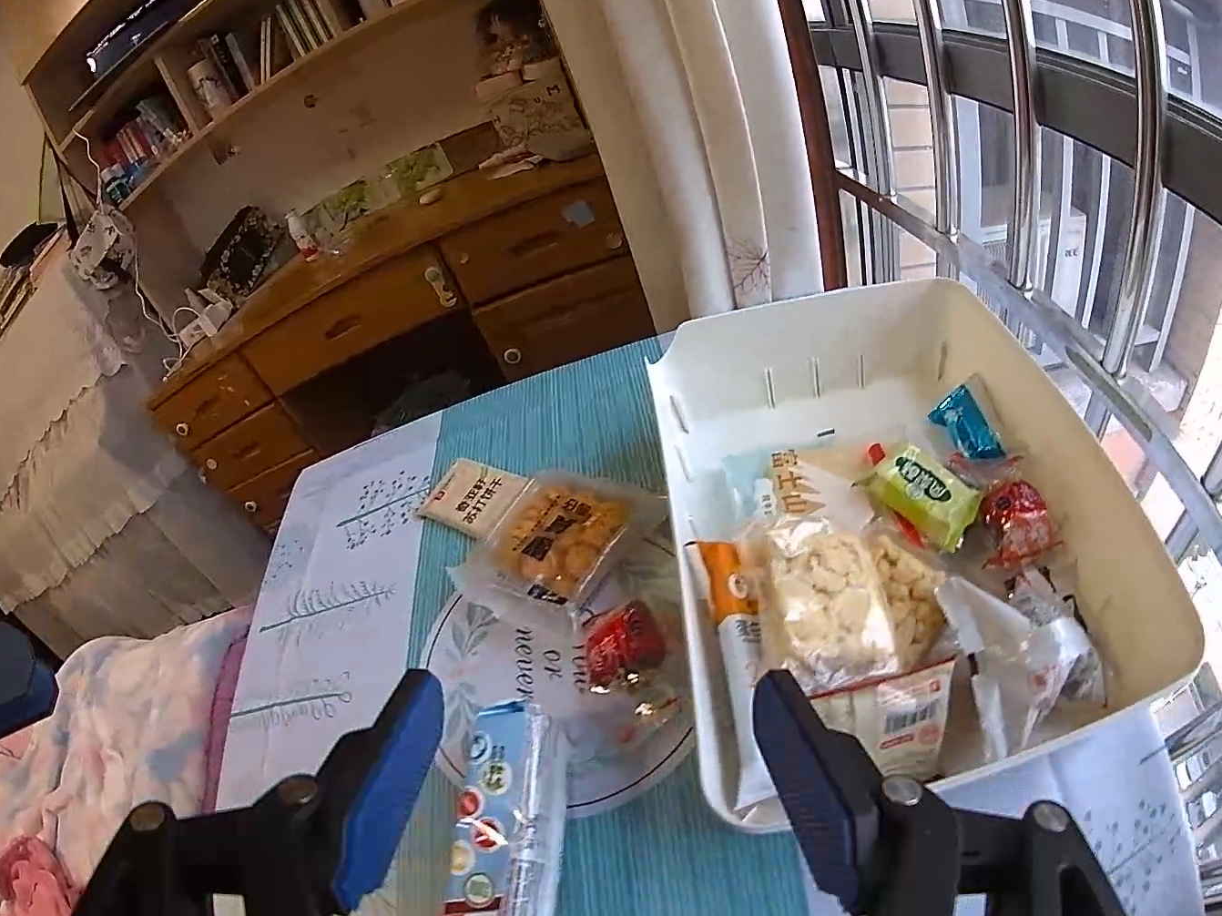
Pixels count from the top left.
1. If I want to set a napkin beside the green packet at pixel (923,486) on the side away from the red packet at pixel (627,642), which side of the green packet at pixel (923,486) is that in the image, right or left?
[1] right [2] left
[1] right
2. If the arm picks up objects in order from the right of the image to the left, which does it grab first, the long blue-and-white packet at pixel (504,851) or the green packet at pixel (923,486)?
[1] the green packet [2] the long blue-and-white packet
[1] the green packet
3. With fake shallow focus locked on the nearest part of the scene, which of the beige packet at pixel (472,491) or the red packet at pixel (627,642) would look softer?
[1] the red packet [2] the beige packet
[2] the beige packet
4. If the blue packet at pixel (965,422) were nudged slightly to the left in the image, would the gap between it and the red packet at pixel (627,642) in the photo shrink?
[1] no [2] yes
[2] yes
